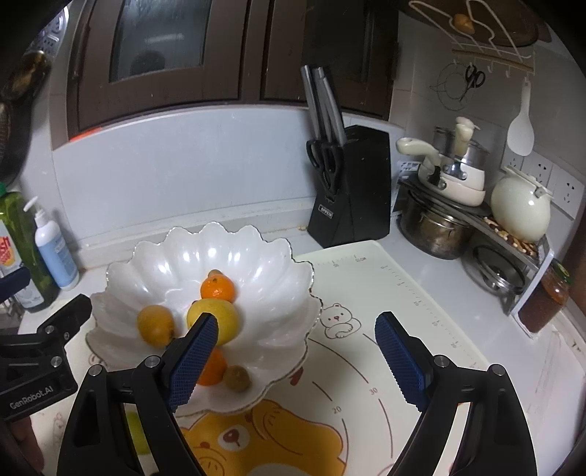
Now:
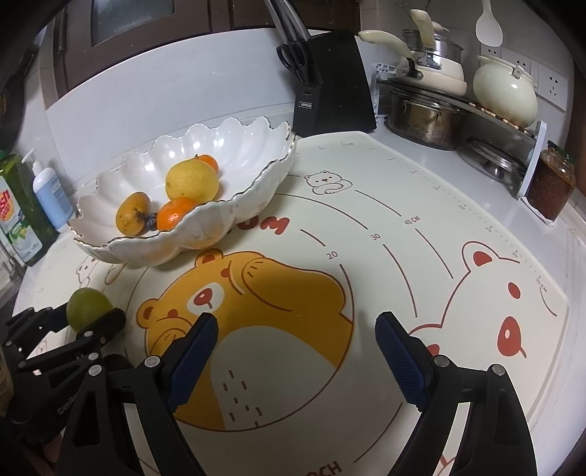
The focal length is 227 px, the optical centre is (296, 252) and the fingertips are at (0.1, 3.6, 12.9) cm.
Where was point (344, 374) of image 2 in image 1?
out of view
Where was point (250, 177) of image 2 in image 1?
[268, 313]
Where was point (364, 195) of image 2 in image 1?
[370, 341]
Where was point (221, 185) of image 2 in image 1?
[237, 312]
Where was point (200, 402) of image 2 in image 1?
out of view
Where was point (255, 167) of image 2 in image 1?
[272, 298]
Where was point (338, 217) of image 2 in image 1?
[345, 369]
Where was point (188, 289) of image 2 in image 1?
[218, 426]
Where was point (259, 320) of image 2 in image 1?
[275, 459]
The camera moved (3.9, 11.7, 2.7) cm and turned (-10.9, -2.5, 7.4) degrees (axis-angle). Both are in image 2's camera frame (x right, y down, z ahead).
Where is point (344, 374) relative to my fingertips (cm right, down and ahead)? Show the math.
In image 1: out of view, so can't triangulate
Depth by eye ≈ 12.3 cm
Right of the camera ≈ 3.0 cm
Down from the camera ≈ 7.5 cm
Offset = (right, down, depth) - fingertips = (3.0, 7.5, 12.3) - (0.1, 3.6, 12.9) = (2.9, 3.9, -0.6) cm
Between the fingers? no
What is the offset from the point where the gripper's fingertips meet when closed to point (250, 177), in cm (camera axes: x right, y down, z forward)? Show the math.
In image 1: (268, 313)
Lens distortion: small
With the camera's turn undone = (268, 313) rotated by (10.9, 2.5, -7.4) degrees = (284, 271)
Shift in y = 271 - 177 = 94 px
Pixels from centre = 271 - 252 = 19 px
Depth = (focal length · move down - pixels from centre · move ahead) / shift = (227 · 11.7 - 19 · 2.7) / 94 = (2655.9 - 51.3) / 94 = 2604.6 / 94 = 27.7 cm
Right of the camera ≈ -5.9 cm
Down from the camera ≈ -9.6 cm
Offset = (right, down, depth) - fingertips = (-5.9, -9.6, 27.7) - (0.1, 3.6, 12.9) = (-6.0, -13.2, 14.8) cm
Between the fingers? no
